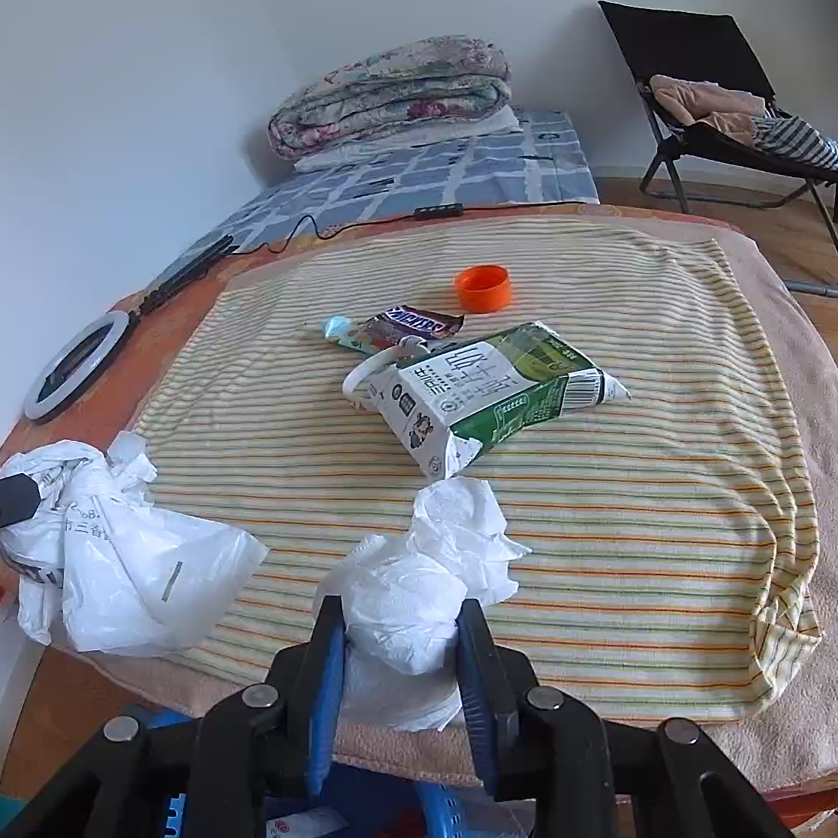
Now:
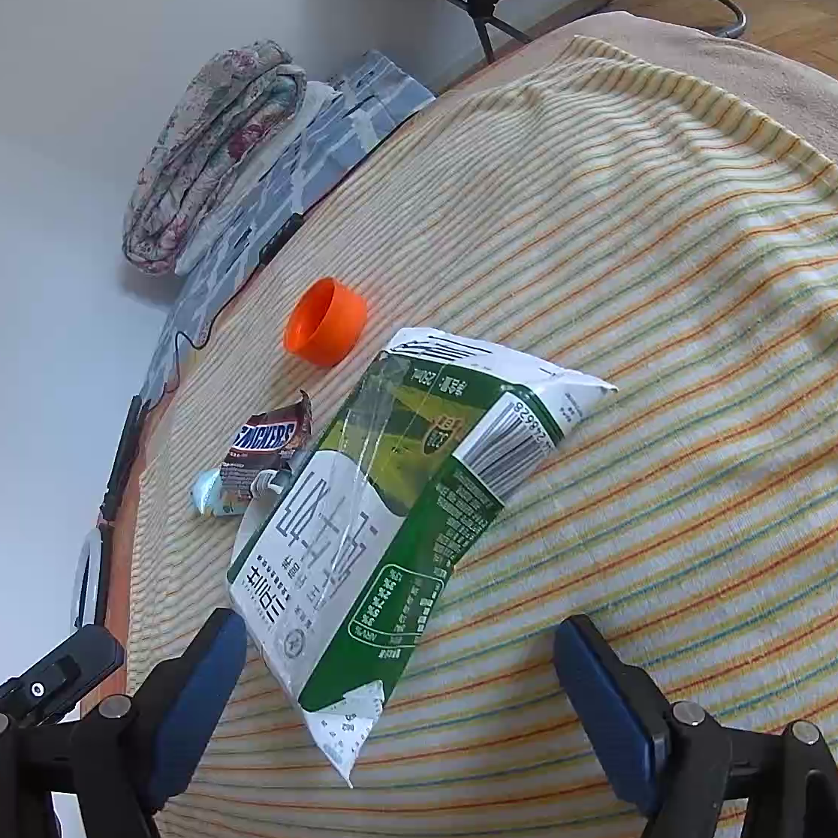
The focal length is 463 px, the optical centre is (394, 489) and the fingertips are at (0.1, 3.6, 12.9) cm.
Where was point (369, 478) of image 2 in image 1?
[514, 366]
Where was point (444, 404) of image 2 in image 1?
[562, 358]
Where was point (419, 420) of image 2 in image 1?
[547, 357]
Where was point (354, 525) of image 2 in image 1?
[501, 377]
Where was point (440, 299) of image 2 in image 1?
[561, 321]
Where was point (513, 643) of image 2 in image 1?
[544, 466]
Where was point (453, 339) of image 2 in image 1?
[569, 340]
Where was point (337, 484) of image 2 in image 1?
[492, 359]
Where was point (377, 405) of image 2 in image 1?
[524, 341]
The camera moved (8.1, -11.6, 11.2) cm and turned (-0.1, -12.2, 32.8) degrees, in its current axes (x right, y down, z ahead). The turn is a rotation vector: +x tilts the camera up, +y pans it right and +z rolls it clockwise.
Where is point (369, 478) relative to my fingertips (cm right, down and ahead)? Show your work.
Match in image 1: (514, 366)
Lens distortion: too large to triangulate
Depth ≈ 14.0 cm
Right of the camera = (x − centre x) × depth ÷ focal length = (369 − 394) × 14.0 ÷ 463 = -0.8 cm
Down from the camera = (y − centre y) × depth ÷ focal length = (478 − 489) × 14.0 ÷ 463 = -0.3 cm
Offset = (right, down, depth) − fingertips = (-0.8, -0.3, 14.0) − (0.1, 3.6, 12.9) = (-0.9, -3.9, 1.1) cm
Between the fingers? no
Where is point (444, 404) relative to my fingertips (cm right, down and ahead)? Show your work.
Match in image 1: (562, 358)
Lens distortion: too large to triangulate
Depth ≈ 13.2 cm
Right of the camera = (x − centre x) × depth ÷ focal length = (444 − 394) × 13.2 ÷ 463 = 1.4 cm
Down from the camera = (y − centre y) × depth ÷ focal length = (404 − 489) × 13.2 ÷ 463 = -2.4 cm
Offset = (right, down, depth) − fingertips = (1.4, -2.4, 13.2) − (0.1, 3.6, 12.9) = (1.3, -6.0, 0.3) cm
Between the fingers? no
